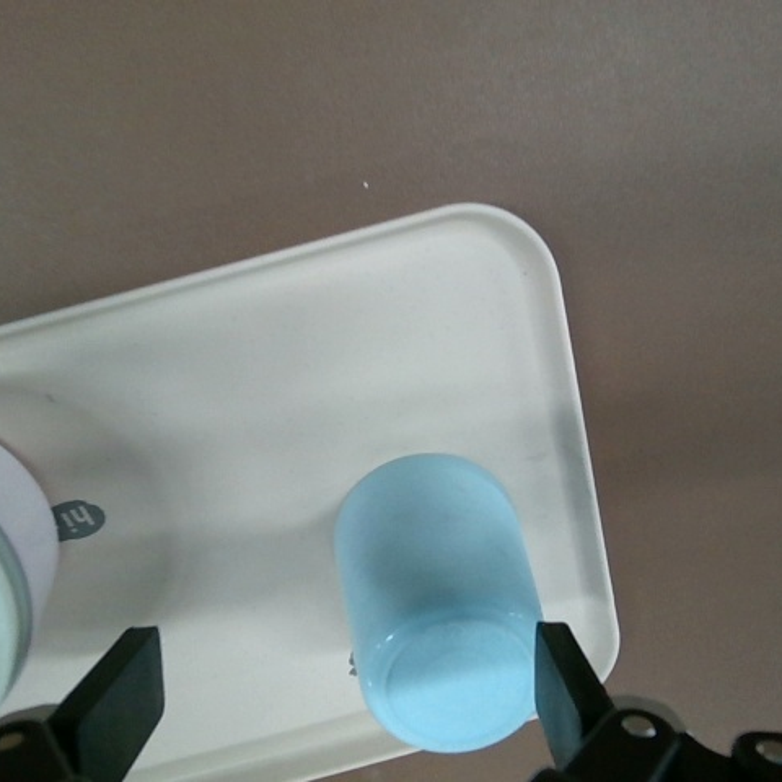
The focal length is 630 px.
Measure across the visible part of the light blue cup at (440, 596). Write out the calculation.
Physical size ≈ 10.4 cm
Endpoints: (417, 455), (466, 751)
Size in pixels = √((466 - 417)² + (751 - 455)²) = 300 px
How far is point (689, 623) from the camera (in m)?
0.282
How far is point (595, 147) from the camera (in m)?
0.221
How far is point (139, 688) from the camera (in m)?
0.137
